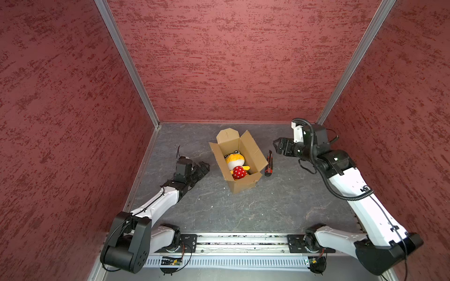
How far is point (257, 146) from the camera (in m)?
0.840
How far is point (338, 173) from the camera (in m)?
0.450
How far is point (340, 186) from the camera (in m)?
0.459
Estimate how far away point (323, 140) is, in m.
0.512
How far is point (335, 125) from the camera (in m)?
1.094
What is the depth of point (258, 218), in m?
0.829
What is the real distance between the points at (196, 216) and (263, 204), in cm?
34.0
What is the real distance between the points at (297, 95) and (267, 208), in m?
0.711
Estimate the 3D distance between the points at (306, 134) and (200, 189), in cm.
62.9
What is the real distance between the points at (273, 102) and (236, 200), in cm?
65.8
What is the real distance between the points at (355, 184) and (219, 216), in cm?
60.5
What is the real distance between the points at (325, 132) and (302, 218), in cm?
52.2
